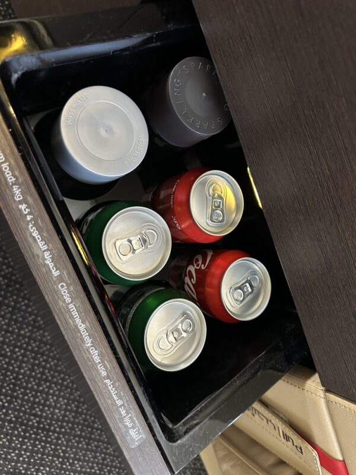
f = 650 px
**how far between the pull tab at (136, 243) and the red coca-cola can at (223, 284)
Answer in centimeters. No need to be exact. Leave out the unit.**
8

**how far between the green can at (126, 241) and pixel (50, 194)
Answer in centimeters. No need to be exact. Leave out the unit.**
7

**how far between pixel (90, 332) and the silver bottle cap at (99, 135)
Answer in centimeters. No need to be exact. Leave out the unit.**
13

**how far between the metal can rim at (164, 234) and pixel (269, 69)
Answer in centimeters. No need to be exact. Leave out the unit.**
14

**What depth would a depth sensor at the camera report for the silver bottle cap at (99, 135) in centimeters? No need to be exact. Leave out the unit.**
44

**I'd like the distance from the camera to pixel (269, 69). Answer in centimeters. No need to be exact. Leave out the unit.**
41

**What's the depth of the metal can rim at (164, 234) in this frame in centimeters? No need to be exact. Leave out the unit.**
48

